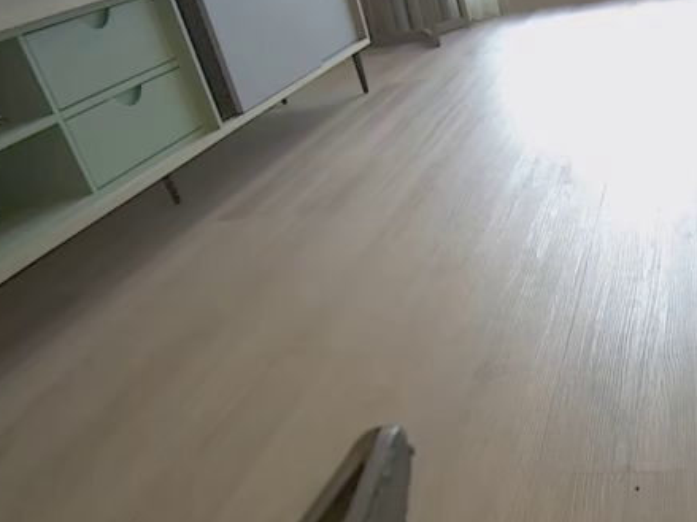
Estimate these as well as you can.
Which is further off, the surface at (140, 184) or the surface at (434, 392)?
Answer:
surface at (140, 184)
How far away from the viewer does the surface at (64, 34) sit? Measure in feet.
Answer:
5.4
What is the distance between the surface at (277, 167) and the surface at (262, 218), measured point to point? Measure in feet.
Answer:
1.4
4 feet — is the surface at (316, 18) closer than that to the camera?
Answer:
No
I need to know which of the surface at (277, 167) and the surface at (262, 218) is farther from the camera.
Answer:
surface at (277, 167)
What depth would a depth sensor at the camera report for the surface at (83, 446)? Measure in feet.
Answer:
4.0
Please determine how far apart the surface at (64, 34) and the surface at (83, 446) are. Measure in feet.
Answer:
2.7
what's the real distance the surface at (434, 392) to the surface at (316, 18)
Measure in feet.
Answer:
5.6
